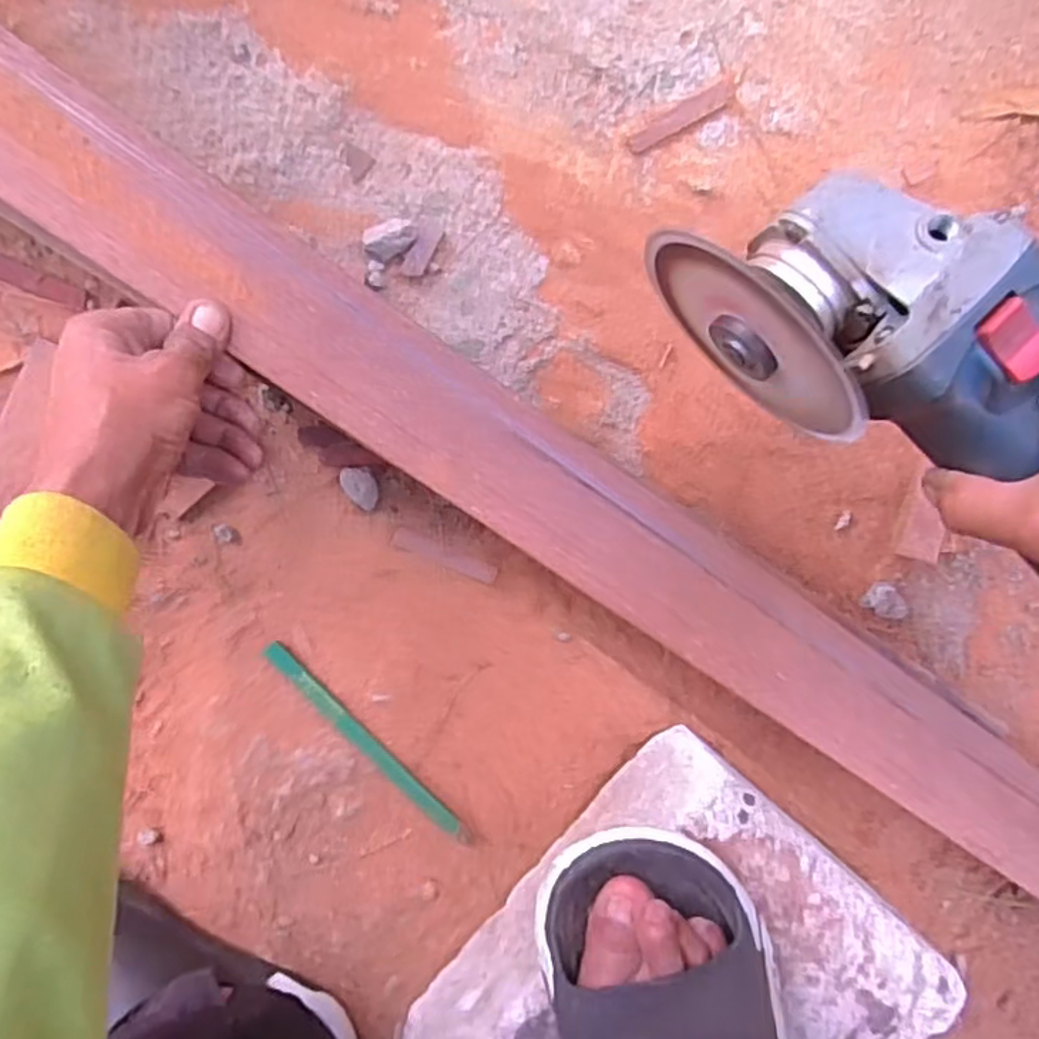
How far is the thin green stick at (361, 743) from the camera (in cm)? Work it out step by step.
Edges: (267, 644), (460, 837)
Real size ≈ 16.4 cm
Apparent size = sqrt((460 - 267)^2 + (837 - 644)^2) = 273 px
Focal length ≈ 790 px
Distance from the camera = focal length * real size / apparent size = 790 * 16.4 / 273 = 47.5 cm
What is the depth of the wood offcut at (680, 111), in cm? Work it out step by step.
Edges: (626, 148), (736, 88)
Real size ≈ 7.1 cm
Apparent size = sqrt((736 - 626)^2 + (148 - 88)^2) = 125 px
Distance from the camera = focal length * real size / apparent size = 790 * 7.1 / 125 = 44.9 cm
